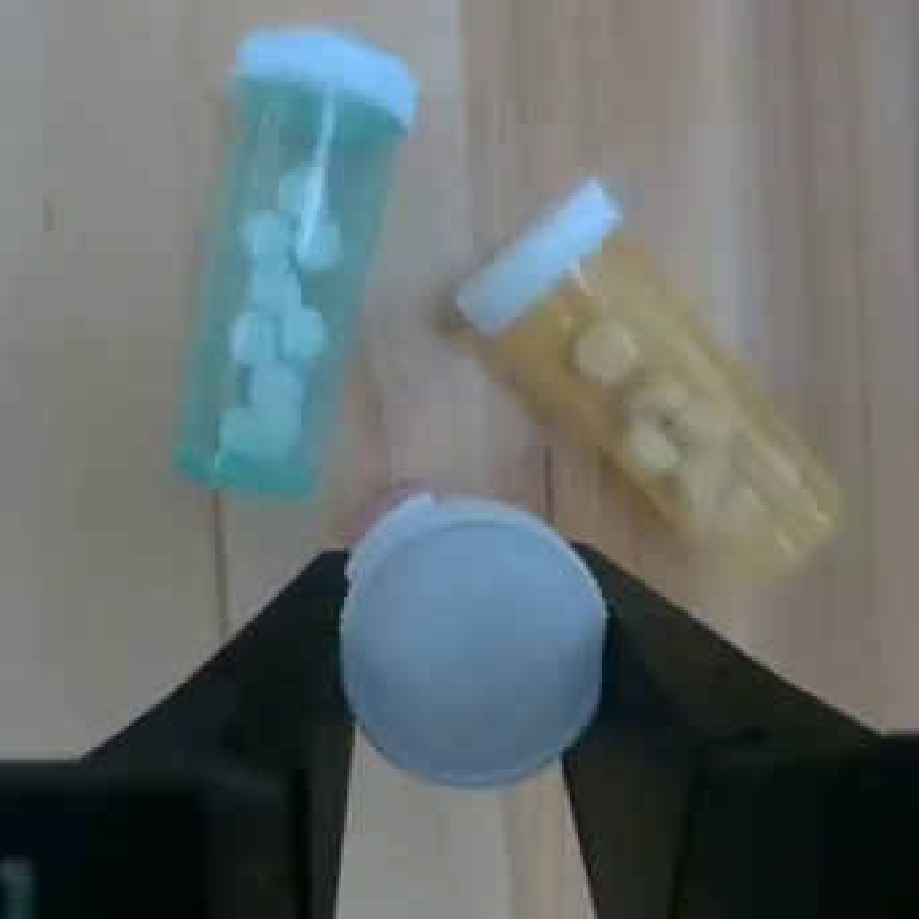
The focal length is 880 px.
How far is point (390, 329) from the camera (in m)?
0.143
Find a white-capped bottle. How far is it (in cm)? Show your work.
Position in the image: (466, 640)
Edges: (459, 785), (483, 501)
Apparent size = √((483 − 459)² + (785 − 501)²) = 285 px
Actual size ≈ 2.7 cm
Distance from the camera = focal length × actual size ÷ apparent size = 880 × 2.7 ÷ 285 = 8.3 cm
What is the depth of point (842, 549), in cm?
14.8
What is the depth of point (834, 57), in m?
0.143
